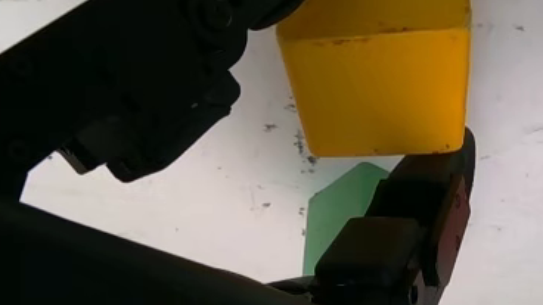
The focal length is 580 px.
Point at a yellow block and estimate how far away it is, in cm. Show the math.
Location: (381, 31)
Opposite edges: (278, 39), (469, 30)
Size in the image = sqrt((469 - 278)^2 + (39 - 30)^2) = 191 px
Physical size: about 4.5 cm
Depth = focal length * physical size / size in the image = 580 * 4.5 / 191 = 13.7 cm
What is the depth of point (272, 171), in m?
0.272
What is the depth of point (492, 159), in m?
0.252
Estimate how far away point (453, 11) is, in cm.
13.7
